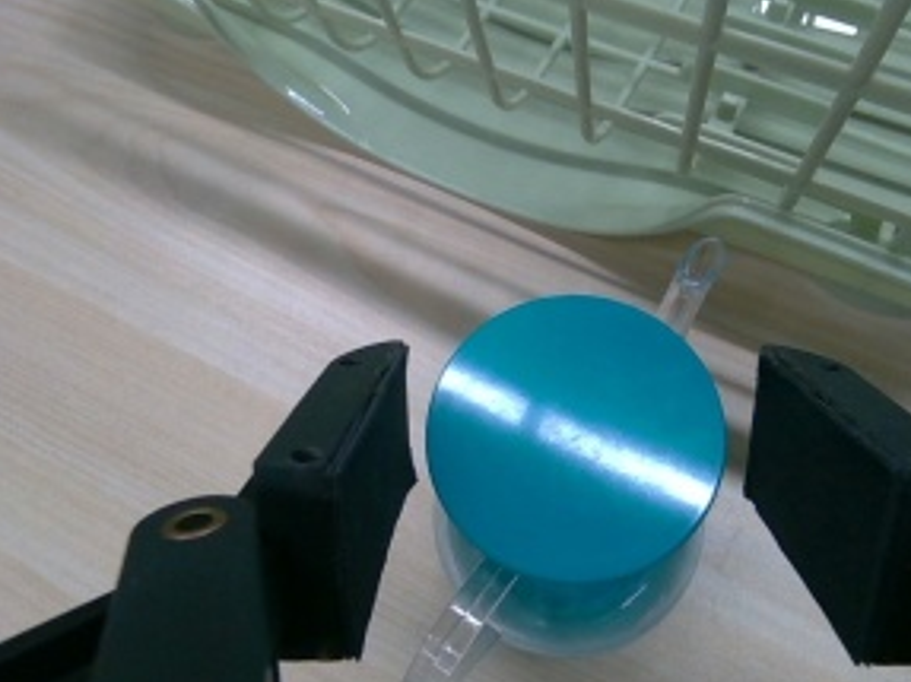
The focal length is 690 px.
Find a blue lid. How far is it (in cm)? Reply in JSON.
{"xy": [576, 432], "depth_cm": 8.7}
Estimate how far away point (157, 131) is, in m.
0.272
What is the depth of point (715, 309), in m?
0.230
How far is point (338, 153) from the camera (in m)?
0.262
